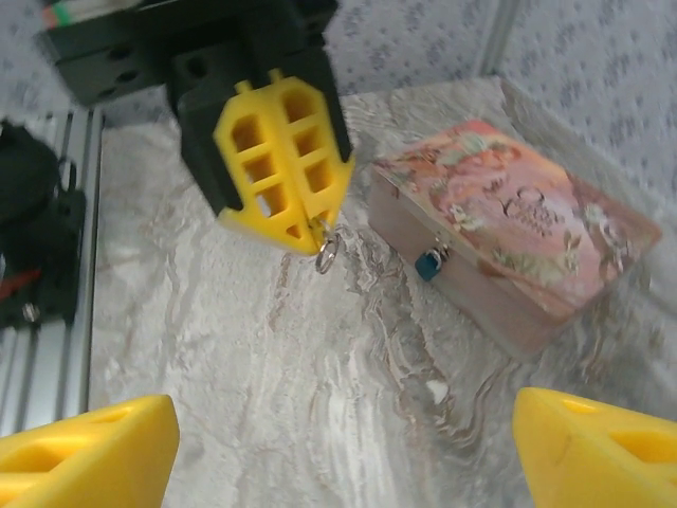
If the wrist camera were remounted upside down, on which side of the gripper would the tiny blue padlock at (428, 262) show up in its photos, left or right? left
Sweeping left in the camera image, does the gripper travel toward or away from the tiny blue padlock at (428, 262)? away from
